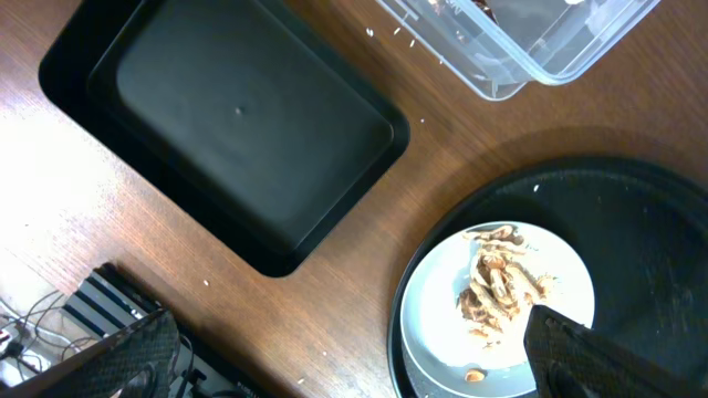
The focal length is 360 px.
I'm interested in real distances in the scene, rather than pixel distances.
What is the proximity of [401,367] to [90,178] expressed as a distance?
1.189 feet

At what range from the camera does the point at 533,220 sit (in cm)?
34.5

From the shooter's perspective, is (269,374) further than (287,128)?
Yes

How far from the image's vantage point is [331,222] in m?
0.346

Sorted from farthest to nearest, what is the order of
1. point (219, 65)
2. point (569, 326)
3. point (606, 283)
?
point (606, 283) > point (219, 65) > point (569, 326)

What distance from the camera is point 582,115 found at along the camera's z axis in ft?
1.085

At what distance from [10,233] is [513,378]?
0.536 metres

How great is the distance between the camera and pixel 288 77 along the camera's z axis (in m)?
0.327

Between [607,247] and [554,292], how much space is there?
6.8 cm

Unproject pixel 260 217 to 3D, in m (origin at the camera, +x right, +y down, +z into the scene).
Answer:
(-0.093, 0.017, 0.352)

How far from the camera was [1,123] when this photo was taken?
0.340m

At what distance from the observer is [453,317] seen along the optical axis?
1.190ft

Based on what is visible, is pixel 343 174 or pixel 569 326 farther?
pixel 343 174

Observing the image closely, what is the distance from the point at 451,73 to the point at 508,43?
102mm

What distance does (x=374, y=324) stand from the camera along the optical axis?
371 mm

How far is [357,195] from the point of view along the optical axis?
1.112 ft

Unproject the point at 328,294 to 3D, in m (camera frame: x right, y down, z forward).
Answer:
(-0.029, 0.096, 0.366)

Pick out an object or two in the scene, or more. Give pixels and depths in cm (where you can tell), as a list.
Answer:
- large round black tray [648, 243]: 34.9 cm
- shallow black tray [245, 122]: 33.5 cm
- clear tub [520, 50]
- grey-white plate [444, 321]: 36.3 cm
